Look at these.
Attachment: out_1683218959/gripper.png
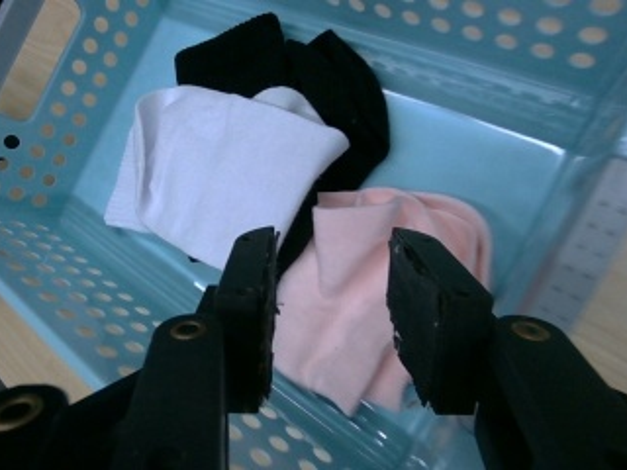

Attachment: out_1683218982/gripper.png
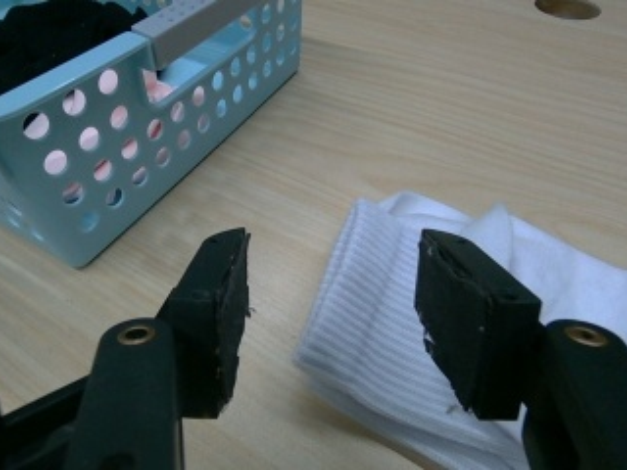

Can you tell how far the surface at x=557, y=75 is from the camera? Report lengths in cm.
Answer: 28.6 cm
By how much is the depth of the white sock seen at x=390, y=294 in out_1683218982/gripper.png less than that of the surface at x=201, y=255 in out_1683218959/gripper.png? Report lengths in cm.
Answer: 4.9 cm
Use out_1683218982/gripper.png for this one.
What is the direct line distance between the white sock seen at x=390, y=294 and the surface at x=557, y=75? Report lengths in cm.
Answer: 22.8 cm
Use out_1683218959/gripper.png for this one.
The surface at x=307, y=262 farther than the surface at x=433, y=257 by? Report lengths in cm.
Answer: 11.2 cm
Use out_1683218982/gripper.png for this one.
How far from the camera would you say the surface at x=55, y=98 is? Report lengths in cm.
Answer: 12.9 cm
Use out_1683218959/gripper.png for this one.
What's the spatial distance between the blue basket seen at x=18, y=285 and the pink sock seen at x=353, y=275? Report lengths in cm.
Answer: 15.4 cm
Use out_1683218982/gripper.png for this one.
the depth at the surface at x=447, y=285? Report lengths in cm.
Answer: 8.5 cm
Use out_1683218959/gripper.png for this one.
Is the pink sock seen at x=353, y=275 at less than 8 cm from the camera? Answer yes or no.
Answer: no
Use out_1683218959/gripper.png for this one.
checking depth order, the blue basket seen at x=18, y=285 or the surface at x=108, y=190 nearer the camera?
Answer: the blue basket seen at x=18, y=285
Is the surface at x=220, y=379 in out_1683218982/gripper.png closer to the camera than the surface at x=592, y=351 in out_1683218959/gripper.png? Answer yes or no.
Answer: yes
